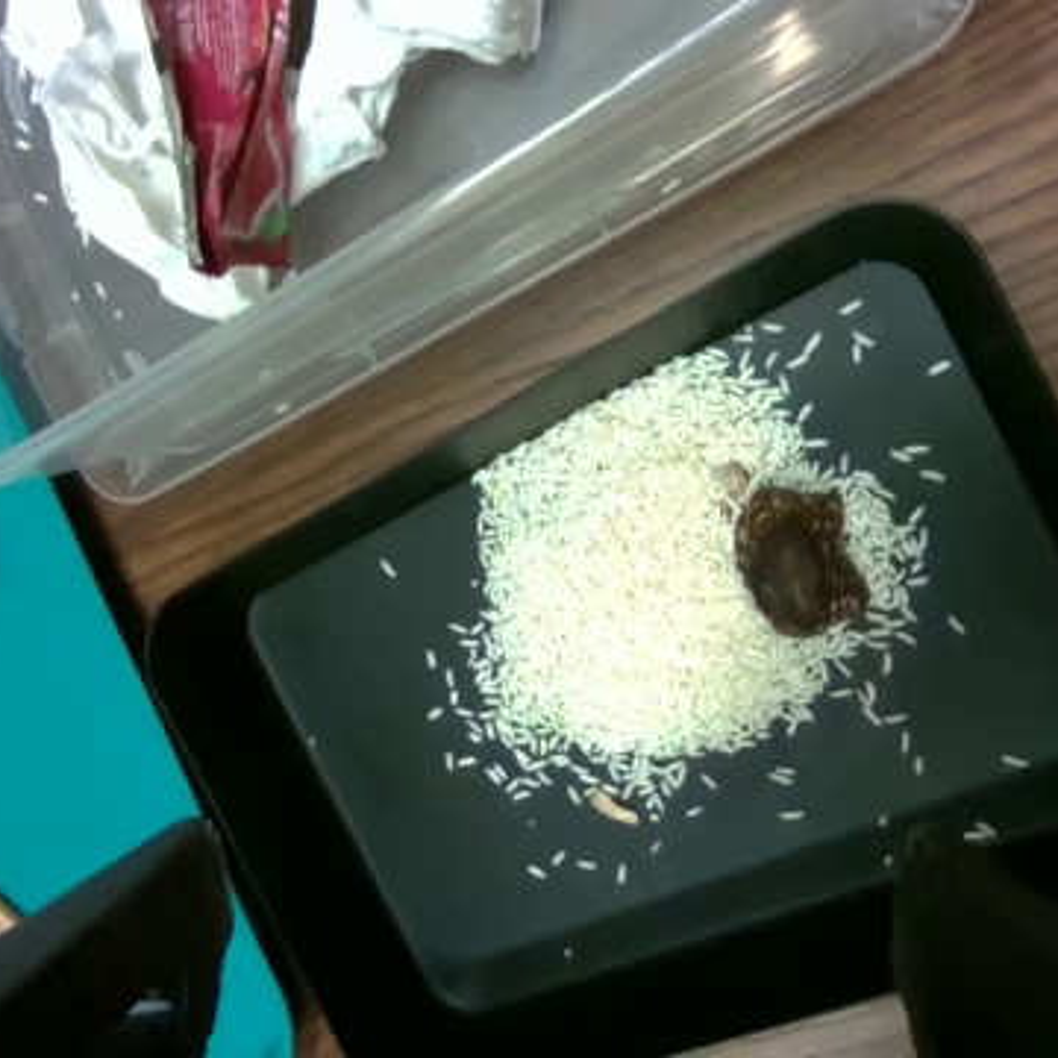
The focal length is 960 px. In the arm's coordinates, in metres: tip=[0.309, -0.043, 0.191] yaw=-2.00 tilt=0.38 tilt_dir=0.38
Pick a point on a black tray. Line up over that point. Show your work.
Black tray: at (468, 959)
Going straight down, the gripper lands at: (740, 546)
Offset right in the picture ≈ -0.088 m
Offset up in the picture ≈ -0.156 m
Picture right, in the arm's axes = (cos(yaw), sin(yaw)) = (cos(-2.00), sin(-2.00)) = (-0.416, -0.909)
Picture up, in the arm's axes = (-sin(yaw), cos(yaw)) = (0.909, -0.416)
Move = offset right × picture right + offset up × picture up = -0.088 × (-0.416, -0.909) + (-0.156) × (0.909, -0.416) = (-0.105, 0.145) m
Target = tip + move = (0.309, -0.043) + (-0.105, 0.145) = (0.204, 0.102) m
Distance to move = √((-0.105)² + 0.145²) = 0.179 m
Already lined up (within 0.02 m)? 0.179 ≥ 0.02, so no
